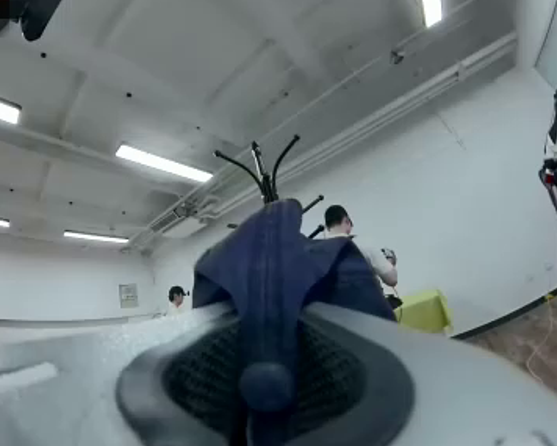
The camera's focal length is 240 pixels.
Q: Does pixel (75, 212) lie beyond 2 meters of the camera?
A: yes
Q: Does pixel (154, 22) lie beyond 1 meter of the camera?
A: yes
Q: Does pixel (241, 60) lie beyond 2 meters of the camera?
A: yes
